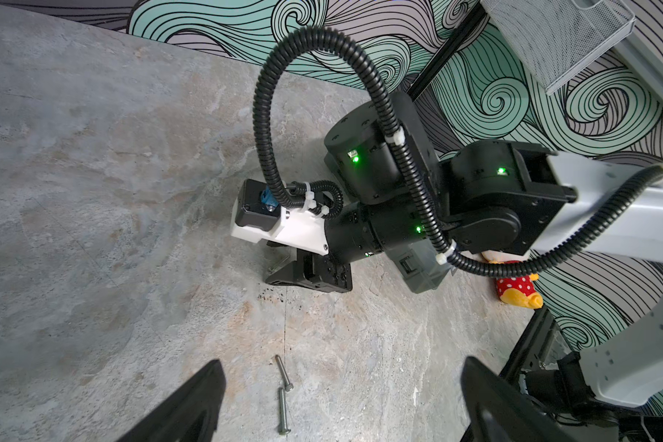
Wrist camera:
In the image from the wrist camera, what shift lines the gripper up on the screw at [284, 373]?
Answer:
6.7 centimetres left and 17.4 centimetres down
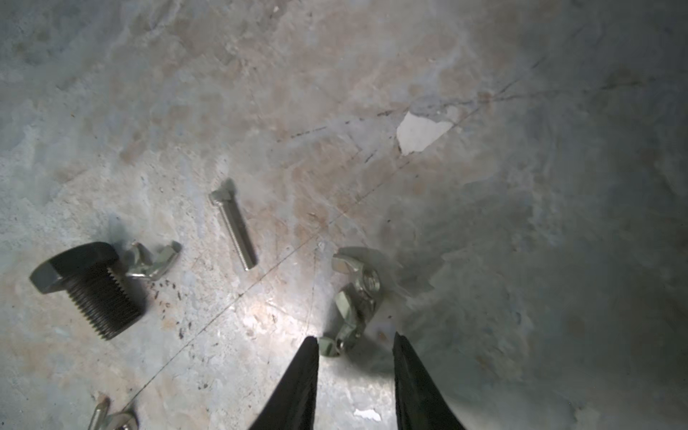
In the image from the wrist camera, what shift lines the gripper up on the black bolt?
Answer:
12.1 centimetres left and 1.8 centimetres up
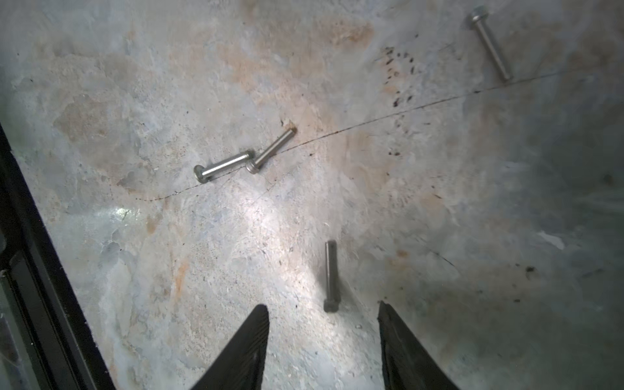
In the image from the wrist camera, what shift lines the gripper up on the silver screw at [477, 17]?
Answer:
8.3 centimetres right and 11.3 centimetres up
